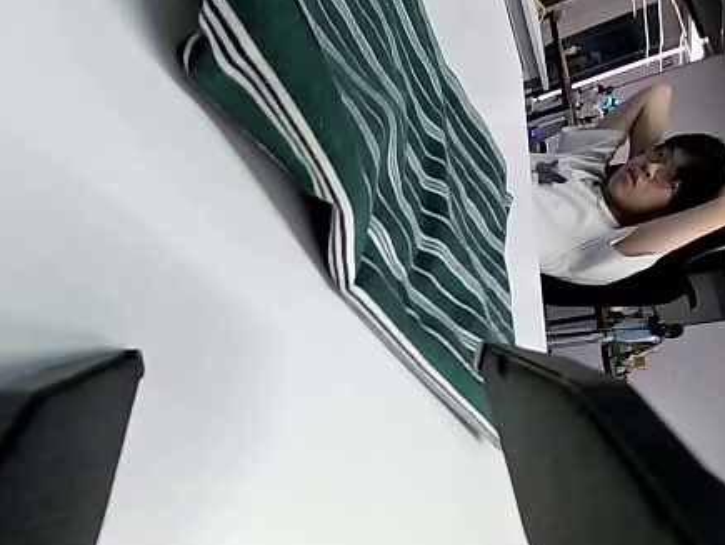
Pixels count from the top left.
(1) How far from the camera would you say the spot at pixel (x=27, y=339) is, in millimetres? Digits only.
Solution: 81
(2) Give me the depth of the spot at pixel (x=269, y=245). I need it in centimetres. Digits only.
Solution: 14.5
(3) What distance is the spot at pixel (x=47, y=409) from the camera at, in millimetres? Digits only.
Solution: 64
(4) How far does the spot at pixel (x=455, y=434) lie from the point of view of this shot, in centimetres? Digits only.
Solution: 24.8
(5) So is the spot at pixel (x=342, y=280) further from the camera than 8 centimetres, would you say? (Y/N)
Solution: Y.
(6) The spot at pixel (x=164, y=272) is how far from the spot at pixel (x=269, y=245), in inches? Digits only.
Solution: 1.6
